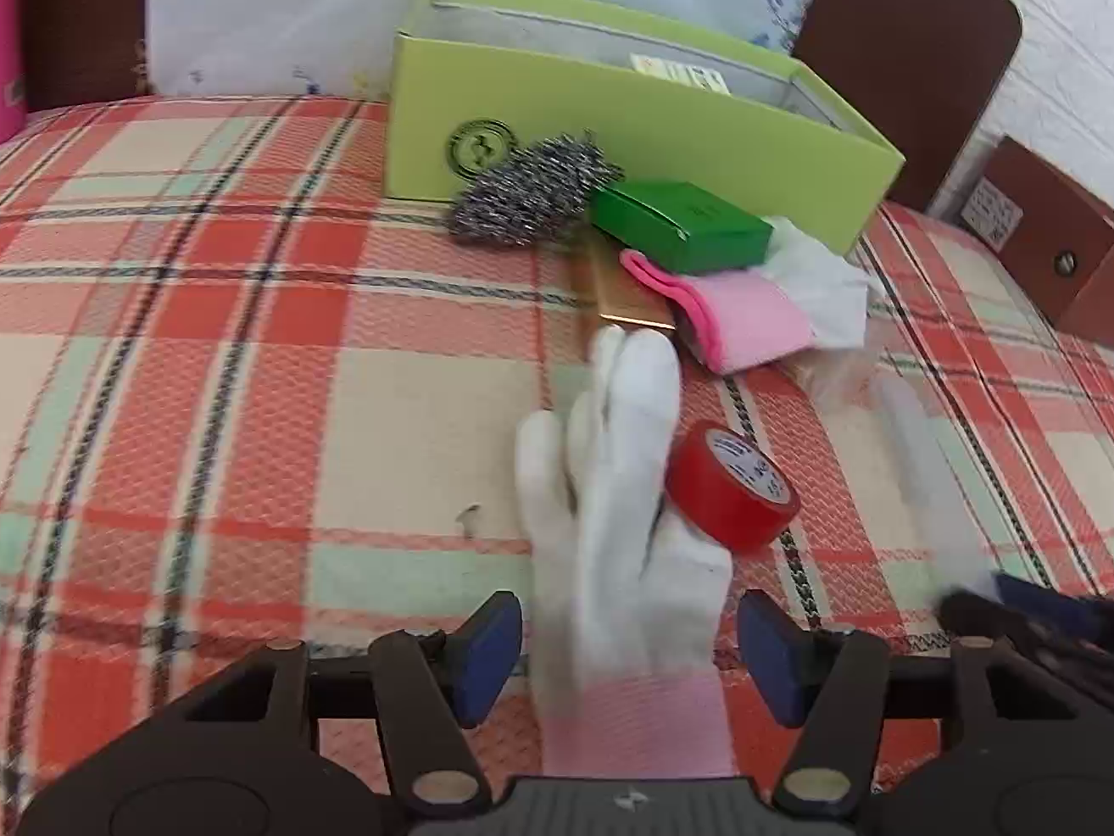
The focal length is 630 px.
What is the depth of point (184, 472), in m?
0.168
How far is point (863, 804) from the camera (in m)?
0.058
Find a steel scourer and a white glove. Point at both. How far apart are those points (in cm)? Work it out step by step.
Steel scourer: pixel (529, 191), depth ≈ 25.6 cm
White glove: pixel (622, 521), depth ≈ 17.9 cm
Gap across the image ≈ 13.9 cm
Depth gap = 25.6 − 17.9 = 7.7 cm
Straight-line distance = √(gap across the image² + depth gap²) = √(13.9² + 7.7²) = 15.9 cm
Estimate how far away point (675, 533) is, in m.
0.193
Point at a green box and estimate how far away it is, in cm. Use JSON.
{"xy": [639, 131], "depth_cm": 27.8}
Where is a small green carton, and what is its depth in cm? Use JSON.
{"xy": [682, 225], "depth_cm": 24.2}
